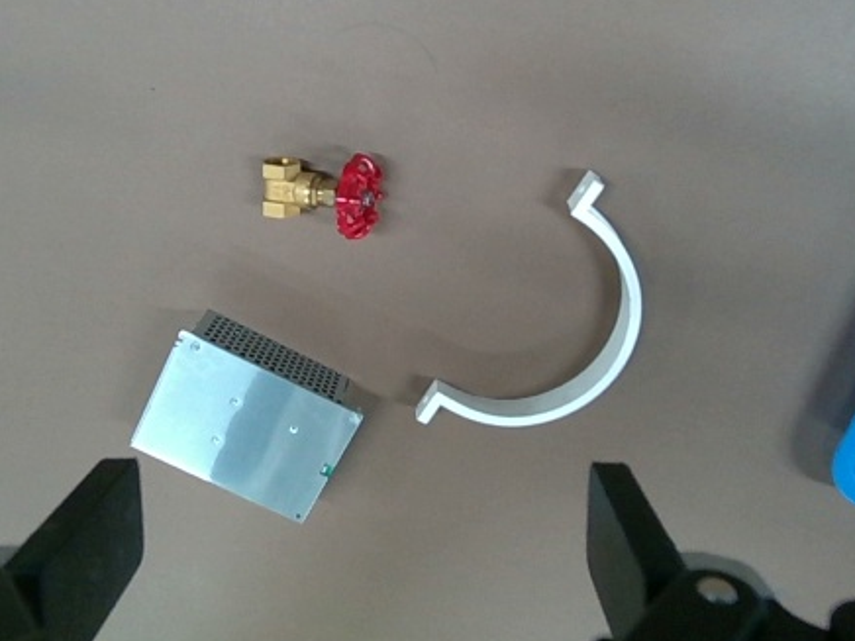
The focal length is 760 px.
(1) What's the left/right, up/down, in/out move that gets the jaws onto the red-handled brass valve seen at [295, 189]?
Solution: 2.4 in to the left, 2.1 in up and 12.0 in forward in the hand's frame.
(2) Lateral shift needed to align the end effector with the metal box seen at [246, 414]?
Solution: Just about 3.9 in to the left.
(3) Please tell me the depth of the metal box as seen from the camera.
Solution: 19.5 in or so.
